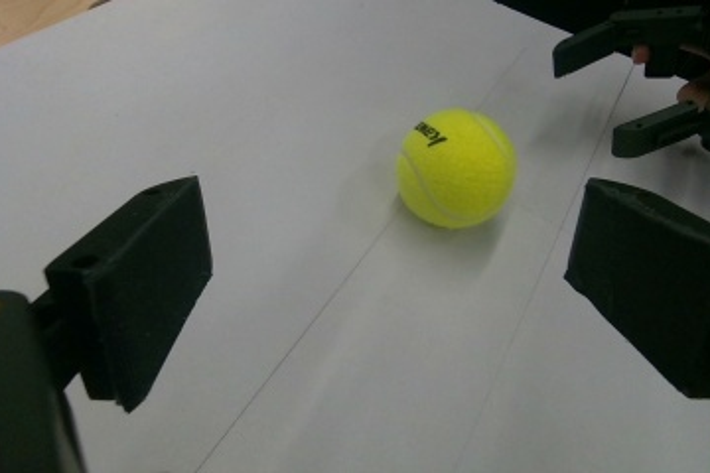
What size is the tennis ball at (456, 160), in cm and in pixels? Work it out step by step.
True size ≈ 6.3 cm
Opposite edges: (456, 109), (456, 227)
Size in pixels = 227 − 109 = 118 px
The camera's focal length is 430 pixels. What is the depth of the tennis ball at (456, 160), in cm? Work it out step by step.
Distance = focal length × true size ÷ size in pixels = 430 × 6.3 ÷ 118 = 23.0 cm
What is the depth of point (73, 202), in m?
0.235
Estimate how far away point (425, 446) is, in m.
0.190
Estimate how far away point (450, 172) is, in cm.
21.6
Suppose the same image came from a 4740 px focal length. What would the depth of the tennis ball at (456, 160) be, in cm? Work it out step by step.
Distance = focal length × true size ÷ size in pixels = 4740 × 6.3 ÷ 118 = 253.1 cm
